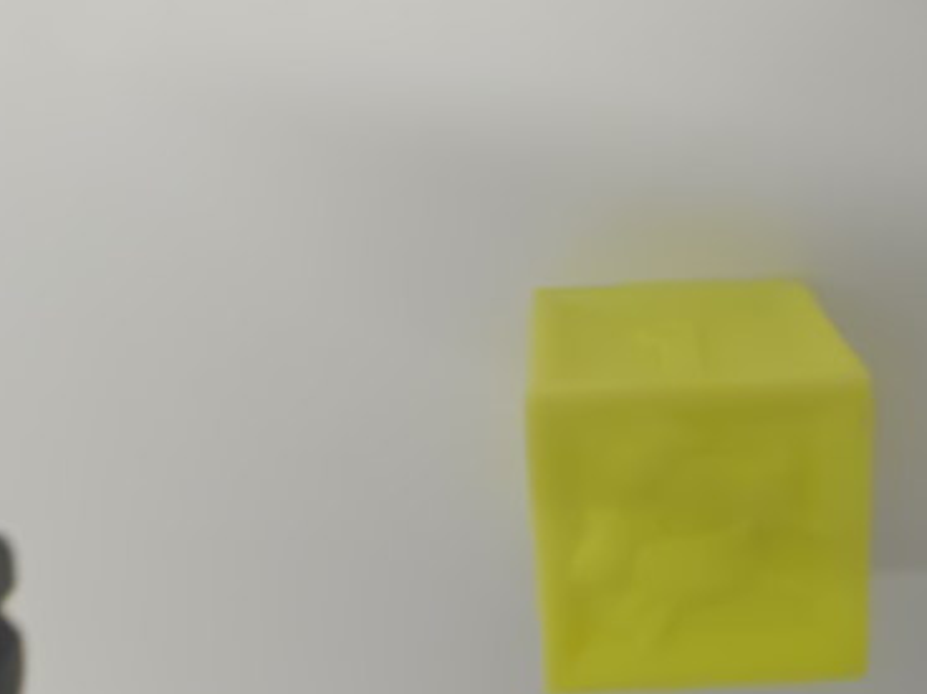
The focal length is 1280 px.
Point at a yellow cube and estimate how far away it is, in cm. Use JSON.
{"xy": [698, 412], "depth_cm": 19.7}
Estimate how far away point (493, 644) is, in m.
0.268
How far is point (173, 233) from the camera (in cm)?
24.5
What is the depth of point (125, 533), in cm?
26.1
